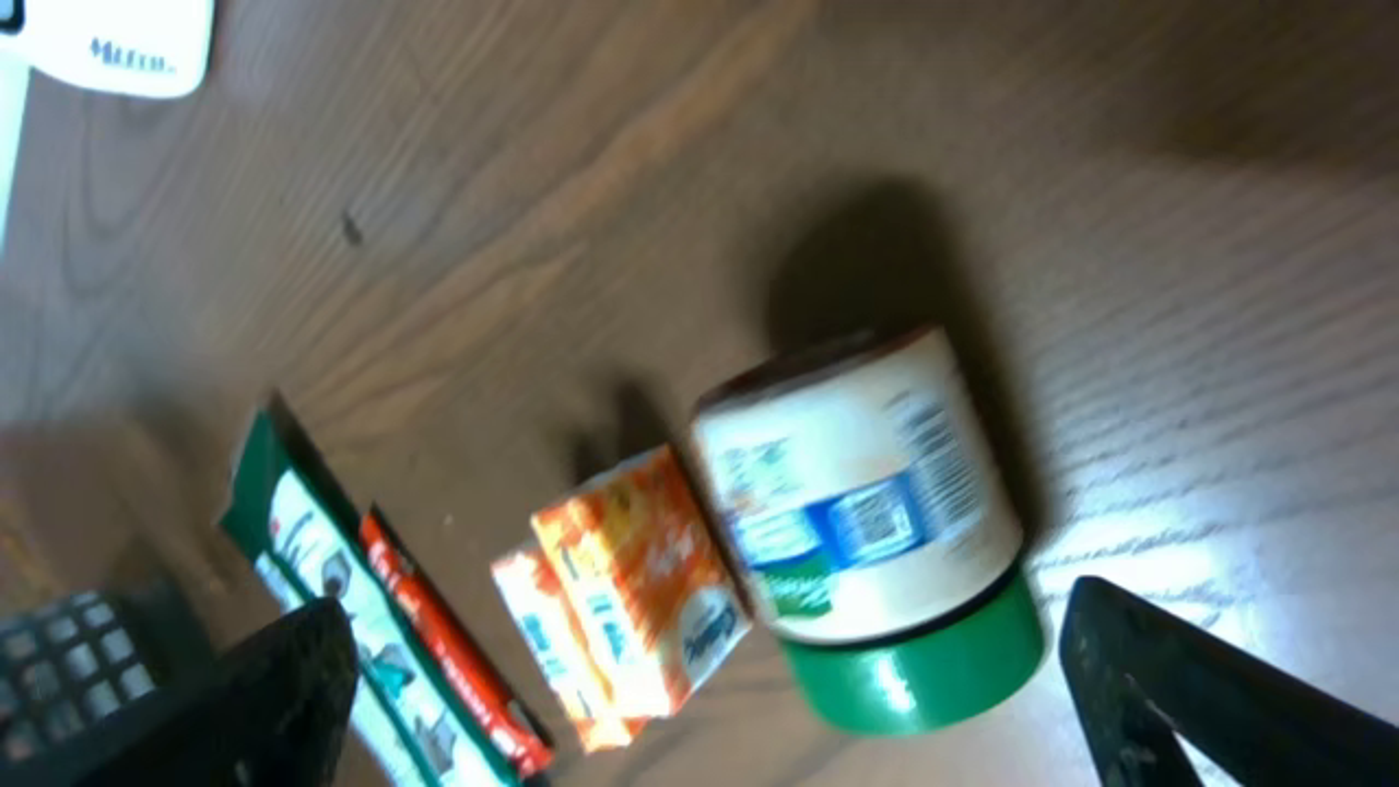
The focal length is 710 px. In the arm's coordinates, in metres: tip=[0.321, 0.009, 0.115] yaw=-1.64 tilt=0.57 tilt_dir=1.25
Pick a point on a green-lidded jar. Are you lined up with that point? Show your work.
Green-lidded jar: at (857, 495)
Going straight down, the gripper lands at: (870, 471)
Error right in the picture ≈ -0.002 m
Error up in the picture ≈ -0.005 m
Picture right, in the arm's axes = (cos(yaw), sin(yaw)) = (cos(-1.64), sin(-1.64)) = (-0.069, -0.998)
Picture up, in the arm's axes = (-sin(yaw), cos(yaw)) = (0.998, -0.069)
Move = error right × picture right + error up × picture up = -0.002 × (-0.069, -0.998) + (-0.005) × (0.998, -0.069) = (-0.005, 0.002) m
New position = tip + move = (0.321, 0.009) + (-0.005, 0.002) = (0.316, 0.011) m
Length of the move = √((-0.005)² + 0.002²) = 0.005 m
Lined up (within 0.02 m)? 0.005 < 0.02, so yes
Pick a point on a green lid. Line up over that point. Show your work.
Green lid: at (901, 687)
Going straight down, the gripper lands at: (870, 471)
Error right in the picture ≈ 0.012 m
Error up in the picture ≈ -0.049 m
Picture right, in the arm's axes = (cos(yaw), sin(yaw)) = (cos(-1.64), sin(-1.64)) = (-0.069, -0.998)
Picture up, in the arm's axes = (-sin(yaw), cos(yaw)) = (0.998, -0.069)
Move = error right × picture right + error up × picture up = 0.012 × (-0.069, -0.998) + (-0.049) × (0.998, -0.069) = (-0.050, -0.009) m
New position = tip + move = (0.321, 0.009) + (-0.050, -0.009) = (0.271, 0.000) m
Length of the move = √((-0.050)² + (-0.009)²) = 0.051 m
Already lined up (within 0.02 m)? 0.051 ≥ 0.02, so no
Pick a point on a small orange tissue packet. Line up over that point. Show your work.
Small orange tissue packet: at (624, 534)
Going straight down, the gripper lands at: (870, 471)
Error right in the picture ≈ -0.081 m
Error up in the picture ≈ -0.046 m
Picture right, in the arm's axes = (cos(yaw), sin(yaw)) = (cos(-1.64), sin(-1.64)) = (-0.069, -0.998)
Picture up, in the arm's axes = (-sin(yaw), cos(yaw)) = (0.998, -0.069)
Move = error right × picture right + error up × picture up = -0.081 × (-0.069, -0.998) + (-0.046) × (0.998, -0.069) = (-0.040, 0.084) m
New position = tip + move = (0.321, 0.009) + (-0.040, 0.084) = (0.281, 0.093) m
Length of the move = √((-0.040)² + 0.084²) = 0.093 m
Already lined up (within 0.02 m)? 0.093 ≥ 0.02, so no
